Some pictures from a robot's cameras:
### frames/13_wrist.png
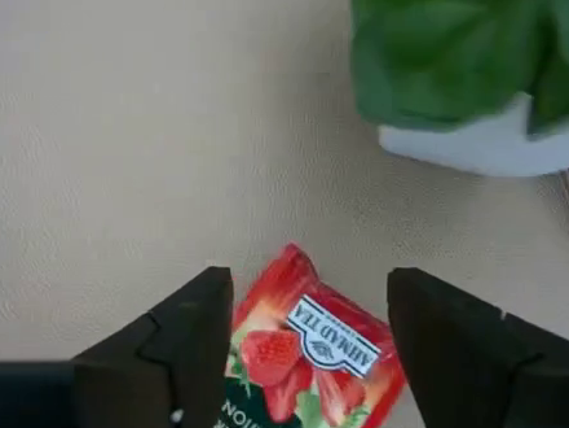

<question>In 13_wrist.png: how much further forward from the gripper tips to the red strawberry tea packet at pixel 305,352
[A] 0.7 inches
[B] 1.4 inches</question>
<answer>[A]</answer>
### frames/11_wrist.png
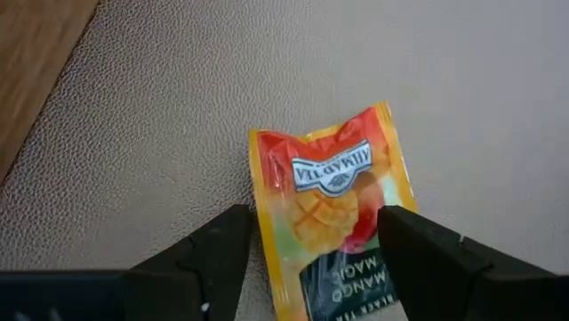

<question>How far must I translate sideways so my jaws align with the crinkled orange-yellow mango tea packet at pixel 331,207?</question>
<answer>right by 0.2 inches</answer>
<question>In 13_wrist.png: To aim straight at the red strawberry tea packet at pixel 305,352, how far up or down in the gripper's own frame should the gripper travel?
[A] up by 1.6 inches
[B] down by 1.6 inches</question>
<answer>[B]</answer>
